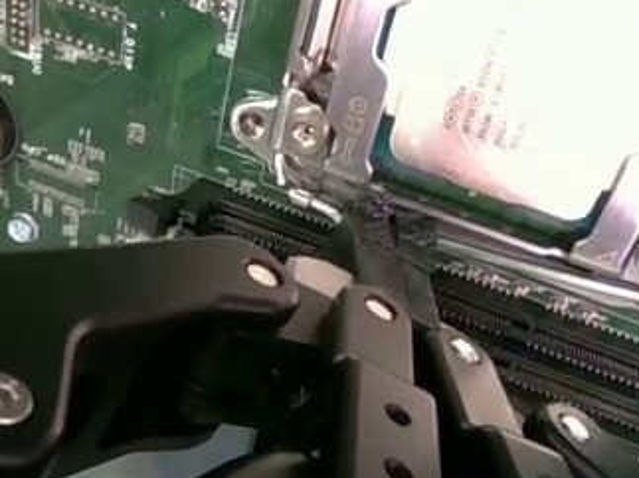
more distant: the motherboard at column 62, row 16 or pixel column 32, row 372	motherboard at column 62, row 16
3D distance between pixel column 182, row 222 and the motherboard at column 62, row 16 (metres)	0.049
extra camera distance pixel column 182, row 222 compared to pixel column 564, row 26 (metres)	0.031
